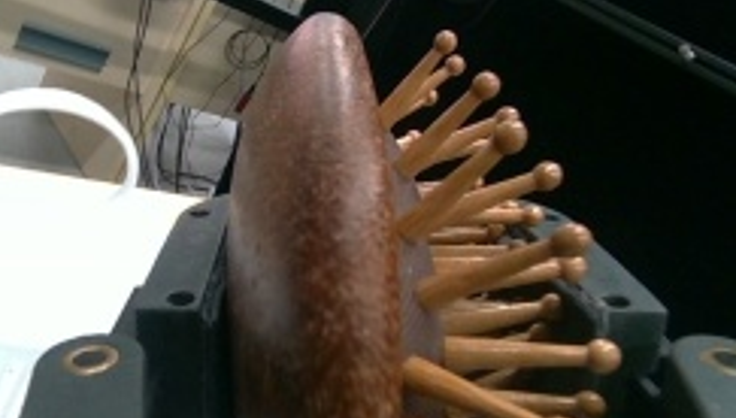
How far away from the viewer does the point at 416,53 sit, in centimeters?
approximately 156.7 cm
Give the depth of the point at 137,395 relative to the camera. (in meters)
approximately 0.066 m
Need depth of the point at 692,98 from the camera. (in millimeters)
approximately 1183 mm
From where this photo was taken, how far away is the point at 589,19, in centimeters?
approximately 127.9 cm
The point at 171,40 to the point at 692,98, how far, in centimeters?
approximately 111.6 cm
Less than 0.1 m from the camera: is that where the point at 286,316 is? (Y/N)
Y
